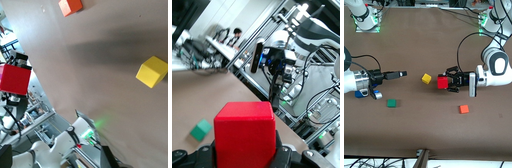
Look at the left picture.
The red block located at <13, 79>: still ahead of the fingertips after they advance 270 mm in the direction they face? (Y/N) N
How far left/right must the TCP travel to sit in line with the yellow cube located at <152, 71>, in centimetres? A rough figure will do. 21 cm to the right
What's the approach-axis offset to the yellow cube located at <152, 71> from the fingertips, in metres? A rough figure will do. around 0.19 m
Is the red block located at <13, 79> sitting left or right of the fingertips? left
